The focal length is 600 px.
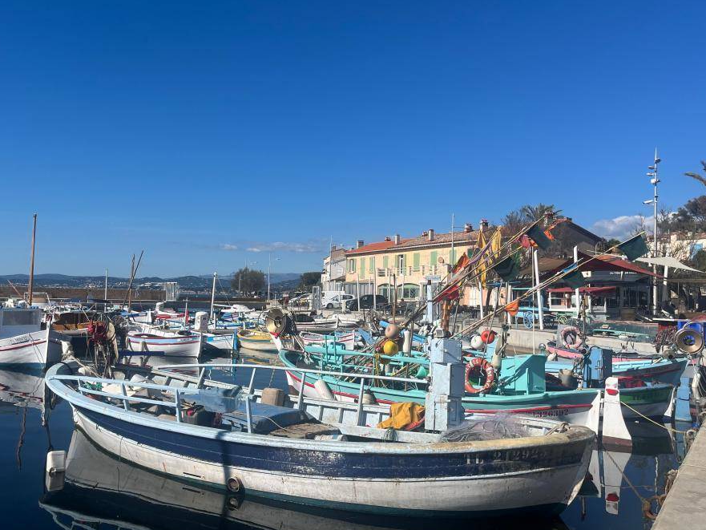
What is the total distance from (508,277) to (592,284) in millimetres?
26264

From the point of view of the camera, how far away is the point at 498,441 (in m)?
8.52

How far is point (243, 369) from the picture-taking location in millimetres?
29387

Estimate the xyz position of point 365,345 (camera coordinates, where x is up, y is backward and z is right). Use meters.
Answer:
(-2.55, -19.25, 0.39)

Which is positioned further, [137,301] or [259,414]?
[137,301]

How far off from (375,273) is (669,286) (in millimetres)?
22903

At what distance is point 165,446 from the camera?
34.5 ft

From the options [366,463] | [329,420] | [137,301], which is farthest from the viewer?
[137,301]

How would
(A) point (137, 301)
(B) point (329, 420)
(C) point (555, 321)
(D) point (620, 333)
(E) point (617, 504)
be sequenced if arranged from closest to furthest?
(E) point (617, 504), (B) point (329, 420), (D) point (620, 333), (C) point (555, 321), (A) point (137, 301)

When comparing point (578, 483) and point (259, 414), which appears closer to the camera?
point (578, 483)

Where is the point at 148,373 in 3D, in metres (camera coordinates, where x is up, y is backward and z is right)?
(-2.69, -14.81, -5.08)

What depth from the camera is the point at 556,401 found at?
13.8 metres

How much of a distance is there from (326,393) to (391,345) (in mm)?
2437

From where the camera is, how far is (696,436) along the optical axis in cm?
1149

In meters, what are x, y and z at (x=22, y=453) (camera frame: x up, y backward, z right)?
(-4.11, -12.89, -7.20)

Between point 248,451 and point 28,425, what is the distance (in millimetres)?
9181

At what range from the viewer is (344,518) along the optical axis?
9.33m

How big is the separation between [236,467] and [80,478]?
12.1ft

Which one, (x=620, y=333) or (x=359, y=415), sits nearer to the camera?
(x=359, y=415)

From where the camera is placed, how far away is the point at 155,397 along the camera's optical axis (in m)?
13.2

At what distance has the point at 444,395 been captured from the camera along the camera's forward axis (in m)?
9.85

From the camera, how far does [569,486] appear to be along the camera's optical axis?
8.96m

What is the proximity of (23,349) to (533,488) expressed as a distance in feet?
79.3
